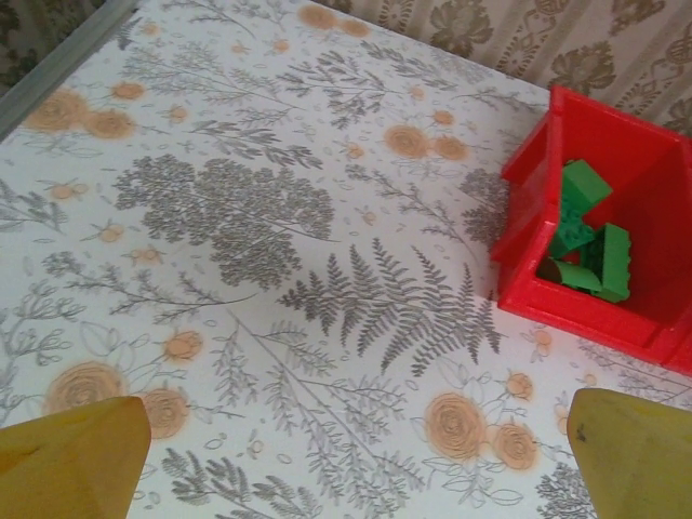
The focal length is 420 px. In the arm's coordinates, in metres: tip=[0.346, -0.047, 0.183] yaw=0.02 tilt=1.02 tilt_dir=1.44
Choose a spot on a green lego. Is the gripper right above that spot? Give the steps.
Green lego: pixel (607, 254)
Where the gripper would land: (286, 475)
Offset right in the image ≈ 0.226 m
Offset up in the image ≈ 0.147 m
Image right, in the arm's axes = (cos(yaw), sin(yaw)) = (cos(0.02), sin(0.02)) = (1.000, 0.020)
Image up, in the arm's axes = (-sin(yaw), cos(yaw)) = (-0.020, 1.000)
Move = offset right × image right + offset up × image up = 0.226 × (1.000, 0.020) + 0.147 × (-0.020, 1.000) = (0.223, 0.152) m
New position = tip + move = (0.346, -0.047) + (0.223, 0.152) = (0.569, 0.105) m
Length of the move = √(0.223² + 0.152²) = 0.270 m
Lined up (within 0.02 m)? 0.270 ≥ 0.02, so no
